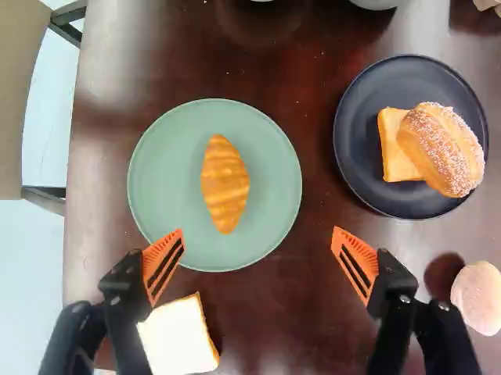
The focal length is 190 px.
What's the physical length of the croissant at pixel 224,183? Measured end to end, the croissant at pixel 224,183 is approximately 5.4 inches.
The croissant at pixel 224,183 width? Side to side, the width of the croissant at pixel 224,183 is about 2.6 inches.
Which is closest to the camera between the bun at pixel 441,149 and the white bread slice at pixel 176,337? Between the bun at pixel 441,149 and the white bread slice at pixel 176,337, the one that comes first in depth is the bun.
